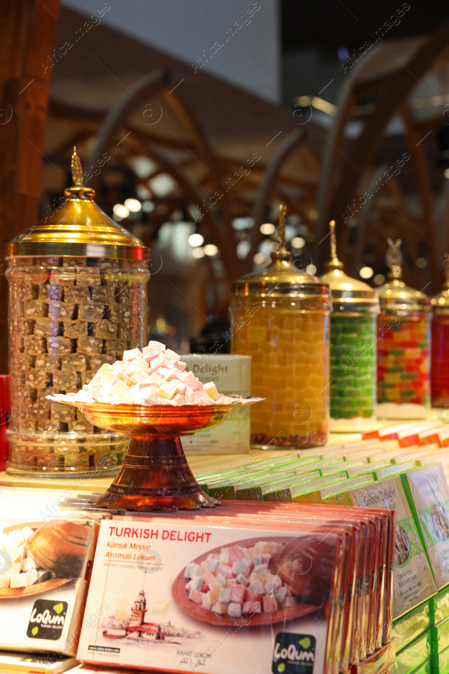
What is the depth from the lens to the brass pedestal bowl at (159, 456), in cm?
145.4
